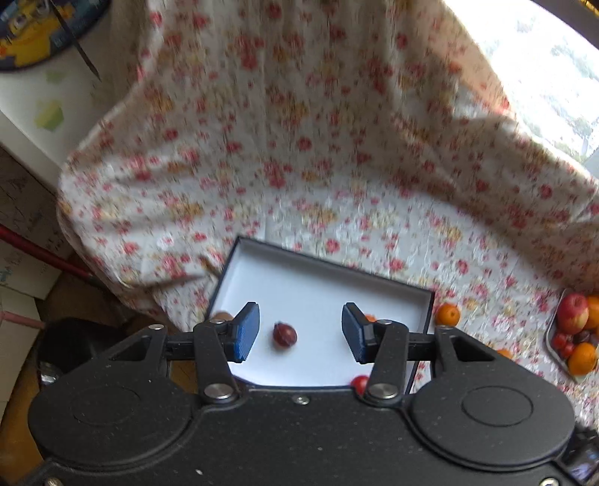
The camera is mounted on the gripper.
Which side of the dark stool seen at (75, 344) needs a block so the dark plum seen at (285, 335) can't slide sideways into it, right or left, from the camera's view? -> right
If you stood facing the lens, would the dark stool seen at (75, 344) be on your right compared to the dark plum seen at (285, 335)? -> yes
